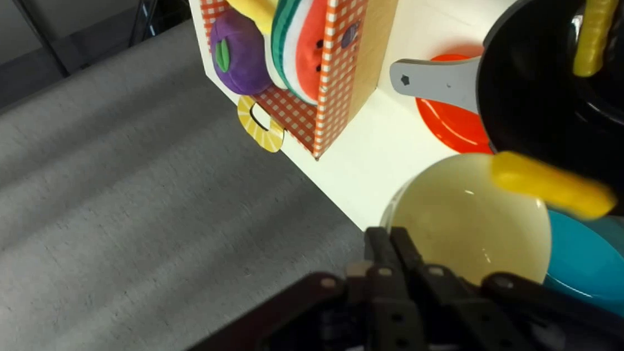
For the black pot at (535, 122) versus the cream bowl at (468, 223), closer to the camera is the cream bowl.
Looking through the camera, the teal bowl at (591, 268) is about 0.33 m away.
